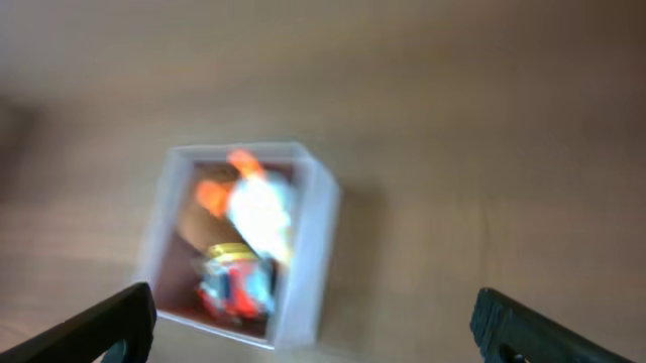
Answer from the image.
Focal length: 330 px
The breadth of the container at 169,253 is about 21.8 cm.
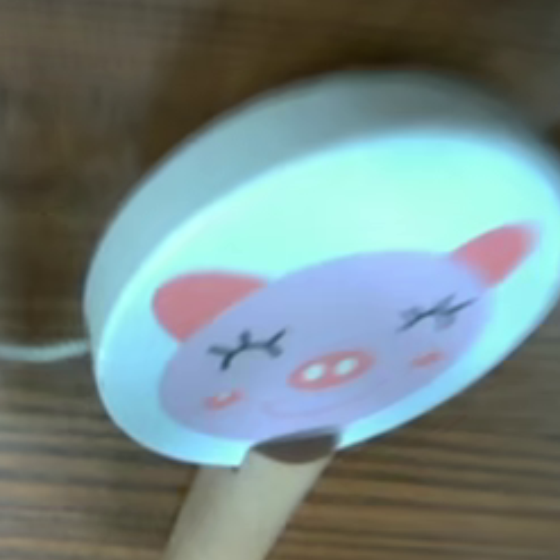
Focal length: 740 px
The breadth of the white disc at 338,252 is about 4.5 cm.
